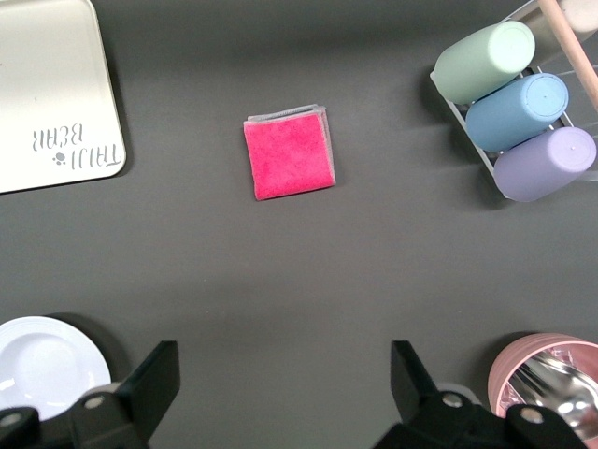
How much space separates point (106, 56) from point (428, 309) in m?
0.625

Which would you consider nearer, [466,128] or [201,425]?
[466,128]

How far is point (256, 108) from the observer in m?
0.538

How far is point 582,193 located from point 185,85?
0.624 metres

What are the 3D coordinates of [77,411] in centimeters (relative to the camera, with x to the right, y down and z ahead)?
(-6.5, 5.4, 10.4)

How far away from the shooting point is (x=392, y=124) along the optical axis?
21.18 inches

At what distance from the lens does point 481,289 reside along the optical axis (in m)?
0.569

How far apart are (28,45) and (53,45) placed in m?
0.037

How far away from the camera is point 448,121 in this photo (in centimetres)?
53.6

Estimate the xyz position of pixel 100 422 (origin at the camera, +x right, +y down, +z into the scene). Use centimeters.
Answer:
(-5.6, 5.4, 9.9)

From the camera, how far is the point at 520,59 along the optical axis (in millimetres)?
374

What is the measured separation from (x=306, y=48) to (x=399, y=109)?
0.538 feet

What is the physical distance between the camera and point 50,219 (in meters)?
0.569

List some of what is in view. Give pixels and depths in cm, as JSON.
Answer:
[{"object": "plate", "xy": [42, 365], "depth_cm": 59.7}, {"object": "tray", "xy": [51, 94], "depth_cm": 53.9}, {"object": "pink cup", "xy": [551, 370], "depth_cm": 53.2}]

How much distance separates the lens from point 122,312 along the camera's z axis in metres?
0.588

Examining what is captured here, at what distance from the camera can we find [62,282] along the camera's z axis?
0.584m

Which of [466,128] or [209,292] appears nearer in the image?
[466,128]

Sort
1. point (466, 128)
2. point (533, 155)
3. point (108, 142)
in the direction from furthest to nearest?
point (108, 142) → point (466, 128) → point (533, 155)
